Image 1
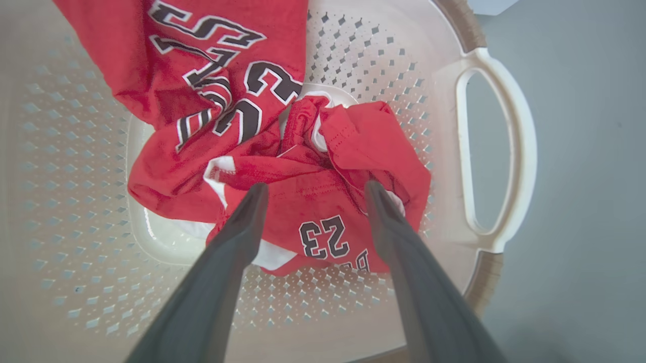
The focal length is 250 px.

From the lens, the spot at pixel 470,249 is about 0.154 metres away.
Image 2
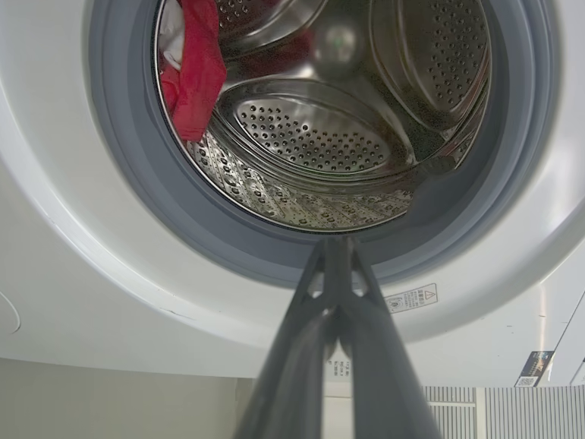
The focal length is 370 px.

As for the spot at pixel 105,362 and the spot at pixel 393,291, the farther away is the spot at pixel 105,362.
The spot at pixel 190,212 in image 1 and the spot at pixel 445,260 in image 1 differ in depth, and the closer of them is the spot at pixel 445,260 in image 1.
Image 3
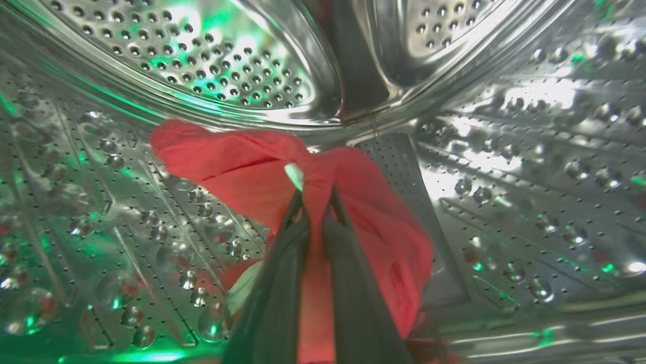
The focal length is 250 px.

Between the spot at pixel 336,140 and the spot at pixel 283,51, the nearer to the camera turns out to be the spot at pixel 283,51.
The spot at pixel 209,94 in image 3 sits 0.317 metres from the camera.
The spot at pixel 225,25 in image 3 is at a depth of 0.261 metres.
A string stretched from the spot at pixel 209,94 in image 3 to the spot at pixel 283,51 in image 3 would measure 0.111 metres.
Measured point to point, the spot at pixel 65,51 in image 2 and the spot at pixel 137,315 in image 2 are 0.256 metres apart.
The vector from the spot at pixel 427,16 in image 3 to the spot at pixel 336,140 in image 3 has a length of 0.175 metres.
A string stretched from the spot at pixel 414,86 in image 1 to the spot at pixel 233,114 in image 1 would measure 0.146 metres.
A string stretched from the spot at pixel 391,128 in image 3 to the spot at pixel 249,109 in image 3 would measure 0.199 metres.
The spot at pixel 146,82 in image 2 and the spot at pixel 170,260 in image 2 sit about 0.171 metres from each other.
